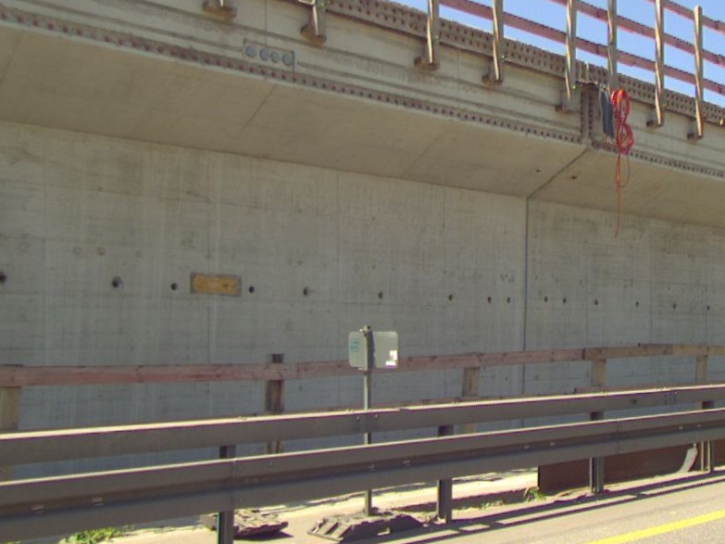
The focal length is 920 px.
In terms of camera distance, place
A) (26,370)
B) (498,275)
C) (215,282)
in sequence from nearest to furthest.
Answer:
(26,370), (215,282), (498,275)

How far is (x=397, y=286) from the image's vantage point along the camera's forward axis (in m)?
11.6

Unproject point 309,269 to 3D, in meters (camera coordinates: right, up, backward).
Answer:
(-0.61, 0.03, -10.79)

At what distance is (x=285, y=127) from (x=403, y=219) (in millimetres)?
2278

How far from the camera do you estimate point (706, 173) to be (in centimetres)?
1446

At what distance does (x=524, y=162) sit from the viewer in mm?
12360

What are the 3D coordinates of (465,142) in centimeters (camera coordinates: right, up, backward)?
(128, 154, -1145)

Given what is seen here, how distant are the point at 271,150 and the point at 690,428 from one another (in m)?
5.28

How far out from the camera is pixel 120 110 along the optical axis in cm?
908

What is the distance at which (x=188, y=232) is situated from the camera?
387 inches

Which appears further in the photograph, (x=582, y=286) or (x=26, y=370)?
(x=582, y=286)

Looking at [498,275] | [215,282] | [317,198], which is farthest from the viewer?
[498,275]

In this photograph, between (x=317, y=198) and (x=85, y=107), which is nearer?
(x=85, y=107)

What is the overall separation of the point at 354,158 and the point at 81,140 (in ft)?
10.7

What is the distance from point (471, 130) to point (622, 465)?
424 centimetres

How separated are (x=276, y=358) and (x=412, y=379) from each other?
3565mm

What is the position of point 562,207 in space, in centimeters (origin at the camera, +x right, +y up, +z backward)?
(299, 93, -1370)

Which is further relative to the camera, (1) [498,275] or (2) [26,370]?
(1) [498,275]

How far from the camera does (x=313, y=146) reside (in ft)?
34.8

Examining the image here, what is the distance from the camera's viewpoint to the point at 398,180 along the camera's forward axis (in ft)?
38.4

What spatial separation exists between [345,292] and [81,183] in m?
3.37

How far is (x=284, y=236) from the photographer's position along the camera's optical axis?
10.6 metres

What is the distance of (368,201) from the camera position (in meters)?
11.4
